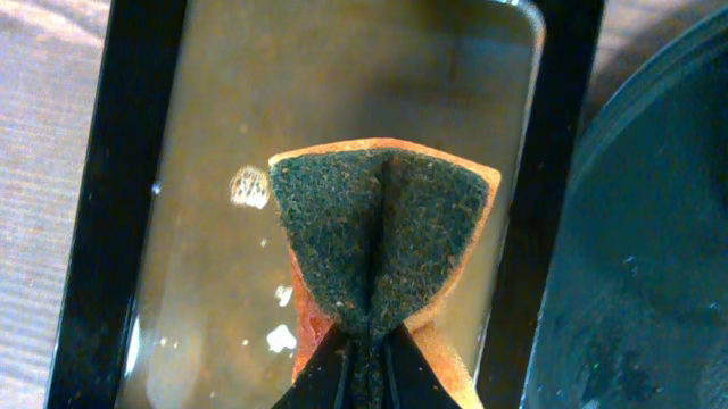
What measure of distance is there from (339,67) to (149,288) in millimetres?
146

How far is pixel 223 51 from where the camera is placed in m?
0.181

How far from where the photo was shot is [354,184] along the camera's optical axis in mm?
84

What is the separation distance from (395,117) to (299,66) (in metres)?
0.053

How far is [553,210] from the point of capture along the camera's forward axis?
0.574 feet

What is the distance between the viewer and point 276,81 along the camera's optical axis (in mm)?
181

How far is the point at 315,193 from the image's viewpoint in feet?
0.273

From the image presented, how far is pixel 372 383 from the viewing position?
3.13 inches

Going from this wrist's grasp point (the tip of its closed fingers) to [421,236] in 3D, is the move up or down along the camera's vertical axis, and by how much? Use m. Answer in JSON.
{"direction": "up", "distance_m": 0.027}

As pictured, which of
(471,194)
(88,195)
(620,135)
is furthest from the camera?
(620,135)

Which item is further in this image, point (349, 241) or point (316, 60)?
point (316, 60)

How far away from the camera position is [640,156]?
179mm

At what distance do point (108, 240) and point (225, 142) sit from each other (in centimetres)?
6.9

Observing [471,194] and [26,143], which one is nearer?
[471,194]

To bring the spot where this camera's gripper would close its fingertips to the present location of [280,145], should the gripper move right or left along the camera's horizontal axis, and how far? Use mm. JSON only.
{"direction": "left", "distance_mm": 42}

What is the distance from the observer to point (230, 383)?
0.186 meters

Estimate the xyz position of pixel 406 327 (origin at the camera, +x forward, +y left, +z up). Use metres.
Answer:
(0.085, -0.009, -0.028)

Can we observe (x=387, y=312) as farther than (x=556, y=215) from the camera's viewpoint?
No

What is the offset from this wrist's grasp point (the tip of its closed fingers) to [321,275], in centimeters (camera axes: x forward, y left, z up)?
(-1.2, 0.9, 1.8)

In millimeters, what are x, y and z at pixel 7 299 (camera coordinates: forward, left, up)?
(186, 183, -48)

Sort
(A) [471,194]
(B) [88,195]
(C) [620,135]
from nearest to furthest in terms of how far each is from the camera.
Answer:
(A) [471,194] → (B) [88,195] → (C) [620,135]

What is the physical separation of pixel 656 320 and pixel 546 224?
3.03 inches

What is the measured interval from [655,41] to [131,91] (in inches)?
9.91

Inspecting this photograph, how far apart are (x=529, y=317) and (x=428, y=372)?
5.10 inches

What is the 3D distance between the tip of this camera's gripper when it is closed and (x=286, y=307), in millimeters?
100

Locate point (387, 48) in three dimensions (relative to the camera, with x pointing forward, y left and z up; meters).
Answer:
(0.180, -0.010, 0.077)

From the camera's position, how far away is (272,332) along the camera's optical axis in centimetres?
18.5
